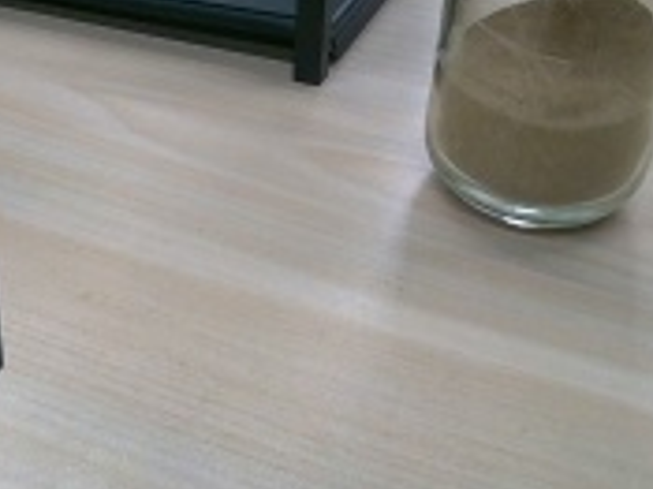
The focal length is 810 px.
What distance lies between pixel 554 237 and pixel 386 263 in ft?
0.156

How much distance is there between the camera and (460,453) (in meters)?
0.164

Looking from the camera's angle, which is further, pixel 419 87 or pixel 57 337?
pixel 419 87

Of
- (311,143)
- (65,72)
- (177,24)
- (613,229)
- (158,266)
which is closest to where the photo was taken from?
(158,266)

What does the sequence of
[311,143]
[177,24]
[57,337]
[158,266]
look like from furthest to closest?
[177,24], [311,143], [158,266], [57,337]

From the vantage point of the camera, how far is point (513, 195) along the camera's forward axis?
209 mm

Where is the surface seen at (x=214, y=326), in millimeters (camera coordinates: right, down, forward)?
(-26, 18, 184)

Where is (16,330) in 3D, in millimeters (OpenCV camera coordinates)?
(-69, 19, 178)

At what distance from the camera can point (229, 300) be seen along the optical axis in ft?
0.628

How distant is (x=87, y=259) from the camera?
19.8 centimetres

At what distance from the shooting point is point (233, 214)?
217mm

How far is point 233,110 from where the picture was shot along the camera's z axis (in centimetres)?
26.1

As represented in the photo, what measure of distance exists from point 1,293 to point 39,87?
10.4 centimetres

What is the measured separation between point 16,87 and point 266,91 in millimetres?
85

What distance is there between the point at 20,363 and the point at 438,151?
0.394 feet

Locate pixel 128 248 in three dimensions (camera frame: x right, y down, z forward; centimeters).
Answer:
(-5.0, 0.1, 20.3)

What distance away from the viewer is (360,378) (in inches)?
6.92

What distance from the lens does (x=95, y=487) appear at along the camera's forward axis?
5.91 inches

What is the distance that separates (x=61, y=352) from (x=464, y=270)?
0.322ft

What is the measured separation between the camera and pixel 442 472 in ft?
0.524

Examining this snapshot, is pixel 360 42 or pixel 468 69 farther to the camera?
pixel 360 42

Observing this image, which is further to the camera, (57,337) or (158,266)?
(158,266)

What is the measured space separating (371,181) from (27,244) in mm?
96
